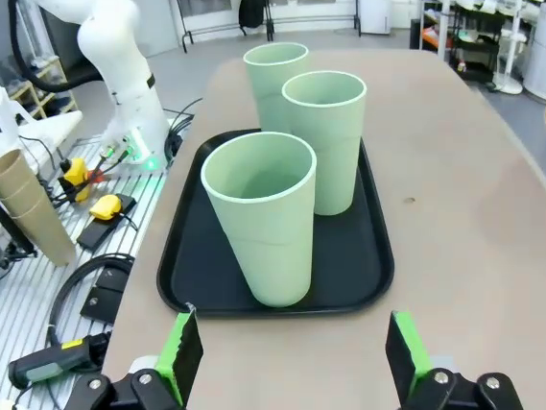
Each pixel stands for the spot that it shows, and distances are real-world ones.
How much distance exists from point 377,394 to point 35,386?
539 millimetres

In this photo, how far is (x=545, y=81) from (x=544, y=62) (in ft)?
0.53

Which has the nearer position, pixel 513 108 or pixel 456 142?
pixel 456 142

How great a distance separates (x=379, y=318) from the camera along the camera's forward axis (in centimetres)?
32.4

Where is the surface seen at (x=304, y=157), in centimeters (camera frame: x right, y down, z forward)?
(2.5, -3.8, 27.7)

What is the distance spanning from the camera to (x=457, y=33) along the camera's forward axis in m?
2.28

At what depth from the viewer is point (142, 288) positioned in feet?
1.26

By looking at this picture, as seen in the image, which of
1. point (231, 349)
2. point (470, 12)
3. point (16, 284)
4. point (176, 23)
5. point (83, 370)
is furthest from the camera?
point (176, 23)

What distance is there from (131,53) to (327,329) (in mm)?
662

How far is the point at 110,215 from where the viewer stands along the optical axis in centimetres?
67.7

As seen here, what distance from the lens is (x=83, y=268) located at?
0.60 metres

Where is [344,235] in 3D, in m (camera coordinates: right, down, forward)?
(0.084, 0.036, 0.403)

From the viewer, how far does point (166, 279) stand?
383mm

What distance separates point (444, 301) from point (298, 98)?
0.884 ft

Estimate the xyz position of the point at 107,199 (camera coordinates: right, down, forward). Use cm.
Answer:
(-35.8, -1.6, 70.1)

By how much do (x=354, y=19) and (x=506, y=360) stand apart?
13.777 ft

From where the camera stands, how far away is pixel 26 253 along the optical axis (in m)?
0.56

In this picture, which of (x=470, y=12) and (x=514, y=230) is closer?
(x=514, y=230)

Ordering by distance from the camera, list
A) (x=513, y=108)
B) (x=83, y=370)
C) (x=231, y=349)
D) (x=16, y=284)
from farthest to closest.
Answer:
(x=513, y=108)
(x=16, y=284)
(x=83, y=370)
(x=231, y=349)

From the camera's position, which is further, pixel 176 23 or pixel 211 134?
pixel 176 23

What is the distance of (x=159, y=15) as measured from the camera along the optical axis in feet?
11.67

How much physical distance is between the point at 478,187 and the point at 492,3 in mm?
2630

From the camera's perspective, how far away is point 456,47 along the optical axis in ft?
7.62
